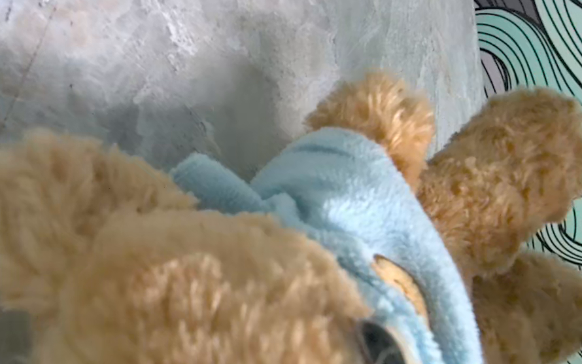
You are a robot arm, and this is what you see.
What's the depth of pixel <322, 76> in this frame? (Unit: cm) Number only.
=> 27.3
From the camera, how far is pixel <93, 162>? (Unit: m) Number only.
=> 0.091
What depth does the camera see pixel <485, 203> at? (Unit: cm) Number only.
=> 18.9
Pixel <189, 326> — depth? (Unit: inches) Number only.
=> 2.5
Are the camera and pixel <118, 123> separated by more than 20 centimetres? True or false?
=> false
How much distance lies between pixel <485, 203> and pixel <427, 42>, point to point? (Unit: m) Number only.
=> 0.284
